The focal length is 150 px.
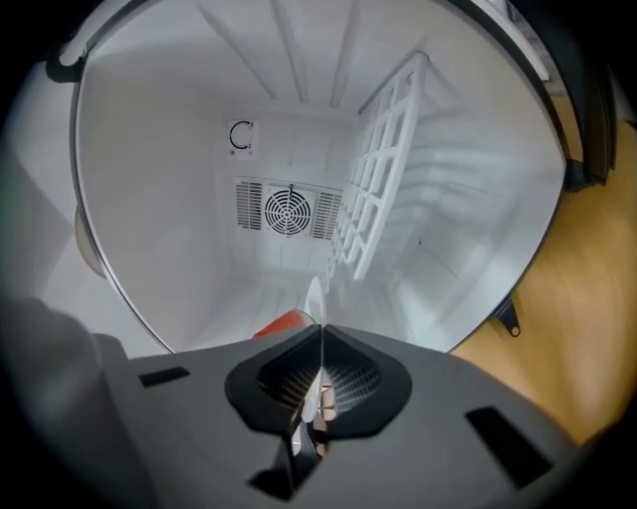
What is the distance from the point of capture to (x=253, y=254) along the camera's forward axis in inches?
11.82

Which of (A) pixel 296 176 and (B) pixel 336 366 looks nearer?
(B) pixel 336 366

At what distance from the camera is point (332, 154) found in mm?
207

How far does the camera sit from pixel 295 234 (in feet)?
0.901

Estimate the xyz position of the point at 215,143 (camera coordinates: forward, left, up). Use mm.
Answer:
(174, 166, 170)

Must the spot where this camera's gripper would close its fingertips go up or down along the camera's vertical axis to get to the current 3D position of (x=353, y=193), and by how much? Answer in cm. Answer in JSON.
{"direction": "up", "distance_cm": 12.0}

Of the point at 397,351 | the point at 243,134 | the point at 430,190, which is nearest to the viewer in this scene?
the point at 397,351

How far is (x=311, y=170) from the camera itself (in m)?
0.220

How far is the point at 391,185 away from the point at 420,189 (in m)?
0.221

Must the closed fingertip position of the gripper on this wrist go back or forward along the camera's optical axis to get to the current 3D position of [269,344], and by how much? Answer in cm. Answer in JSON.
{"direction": "back", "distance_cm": 3.3}

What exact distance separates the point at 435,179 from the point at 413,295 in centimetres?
21.7

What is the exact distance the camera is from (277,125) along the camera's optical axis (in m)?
0.179

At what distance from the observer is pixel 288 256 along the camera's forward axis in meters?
0.306

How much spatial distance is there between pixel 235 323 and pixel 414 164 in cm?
41.8

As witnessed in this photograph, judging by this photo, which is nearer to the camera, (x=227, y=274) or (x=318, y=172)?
(x=318, y=172)

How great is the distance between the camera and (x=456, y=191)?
179mm

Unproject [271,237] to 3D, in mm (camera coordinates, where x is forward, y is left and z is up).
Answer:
(279, 98, 31)

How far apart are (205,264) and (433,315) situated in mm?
390

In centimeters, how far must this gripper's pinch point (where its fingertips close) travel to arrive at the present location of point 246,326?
19.7

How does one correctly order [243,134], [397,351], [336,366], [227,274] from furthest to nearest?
[227,274], [243,134], [336,366], [397,351]

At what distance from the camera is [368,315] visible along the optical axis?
304 millimetres

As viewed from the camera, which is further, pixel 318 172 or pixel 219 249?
pixel 219 249

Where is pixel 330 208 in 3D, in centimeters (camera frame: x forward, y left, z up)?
(25.4, -1.5, 7.8)

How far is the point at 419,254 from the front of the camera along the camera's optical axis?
10.08 inches

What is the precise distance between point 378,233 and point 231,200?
0.258m

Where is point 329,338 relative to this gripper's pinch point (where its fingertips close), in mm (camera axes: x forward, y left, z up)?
(-11, -12, -5)

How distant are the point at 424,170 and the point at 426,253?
0.147 metres
